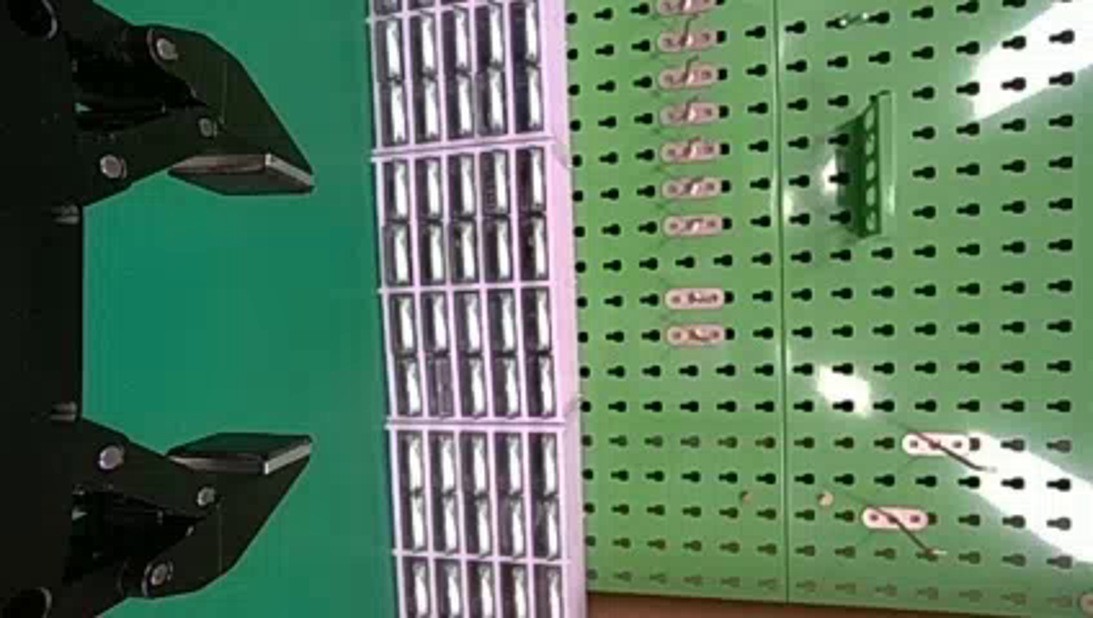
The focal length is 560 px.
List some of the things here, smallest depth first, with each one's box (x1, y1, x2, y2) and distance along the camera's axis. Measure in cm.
- pink plastic grid tray: [369, 0, 585, 618], 65.8 cm
- green metal bracket: [835, 93, 897, 239], 67.4 cm
- green perforated pegboard: [570, 0, 1093, 615], 72.8 cm

